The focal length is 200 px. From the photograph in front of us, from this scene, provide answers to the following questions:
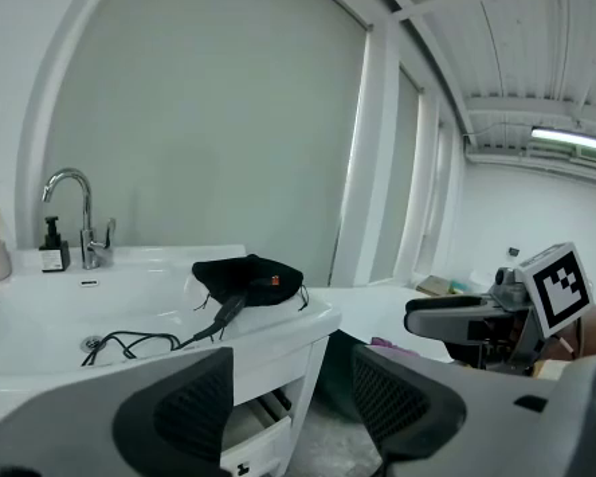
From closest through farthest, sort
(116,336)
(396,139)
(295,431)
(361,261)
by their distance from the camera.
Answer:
(116,336) → (295,431) → (361,261) → (396,139)

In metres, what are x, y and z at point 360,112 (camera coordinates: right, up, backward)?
(0.457, 0.923, -1.332)

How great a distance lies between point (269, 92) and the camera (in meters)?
0.875

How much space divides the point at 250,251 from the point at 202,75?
2.665 feet

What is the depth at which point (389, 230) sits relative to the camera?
6.086 ft

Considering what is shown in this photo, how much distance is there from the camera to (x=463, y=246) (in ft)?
10.606

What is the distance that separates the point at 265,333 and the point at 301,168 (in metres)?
0.958

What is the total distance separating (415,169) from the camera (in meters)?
2.001

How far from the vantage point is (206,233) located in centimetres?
80.9

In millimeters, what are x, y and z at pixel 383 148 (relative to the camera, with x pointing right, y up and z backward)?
(588, 624, -1296)

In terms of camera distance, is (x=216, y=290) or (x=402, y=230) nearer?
(x=216, y=290)

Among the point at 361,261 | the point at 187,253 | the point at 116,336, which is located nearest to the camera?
the point at 116,336

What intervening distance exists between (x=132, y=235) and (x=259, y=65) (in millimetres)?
947

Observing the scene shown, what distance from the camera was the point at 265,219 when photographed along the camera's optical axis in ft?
3.277

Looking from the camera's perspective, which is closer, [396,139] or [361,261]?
[361,261]

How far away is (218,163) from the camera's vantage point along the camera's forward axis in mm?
791

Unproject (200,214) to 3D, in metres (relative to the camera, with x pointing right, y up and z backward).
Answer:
(-0.397, 0.102, -0.780)

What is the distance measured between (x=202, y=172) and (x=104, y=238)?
44.4cm

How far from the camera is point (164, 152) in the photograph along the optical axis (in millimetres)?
643

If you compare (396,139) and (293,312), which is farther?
(396,139)

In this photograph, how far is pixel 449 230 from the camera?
281.5cm

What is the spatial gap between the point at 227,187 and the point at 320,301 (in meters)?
0.638

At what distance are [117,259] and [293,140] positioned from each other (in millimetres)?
946
